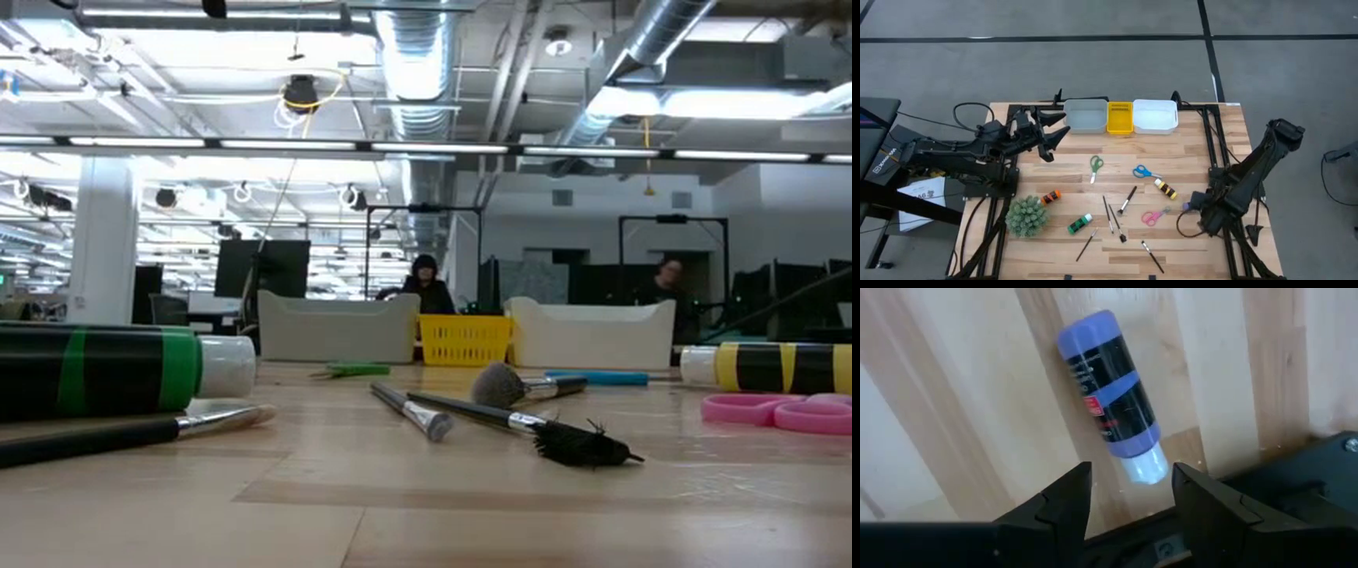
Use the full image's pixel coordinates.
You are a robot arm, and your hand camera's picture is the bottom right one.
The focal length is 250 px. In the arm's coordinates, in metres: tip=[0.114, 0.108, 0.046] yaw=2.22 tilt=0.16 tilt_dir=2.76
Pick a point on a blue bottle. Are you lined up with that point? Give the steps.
Blue bottle: pixel (1109, 389)
Where the gripper would land: (1119, 445)
Offset right in the image ≈ -0.006 m
Offset up in the image ≈ 0.031 m
Image right, in the arm's axes = (cos(yaw), sin(yaw)) = (cos(2.22), sin(2.22)) = (-0.605, 0.797)
Image up, in the arm's axes = (-sin(yaw), cos(yaw)) = (-0.797, -0.605)
Move = offset right × image right + offset up × image up = -0.006 × (-0.605, 0.797) + 0.031 × (-0.797, -0.605) = (-0.021, -0.024) m
New position = tip + move = (0.114, 0.108) + (-0.021, -0.024) = (0.093, 0.084) m
Distance to move = √((-0.021)² + (-0.024)²) = 0.032 m
Lined up (within 0.02 m)? 0.032 ≥ 0.02, so no
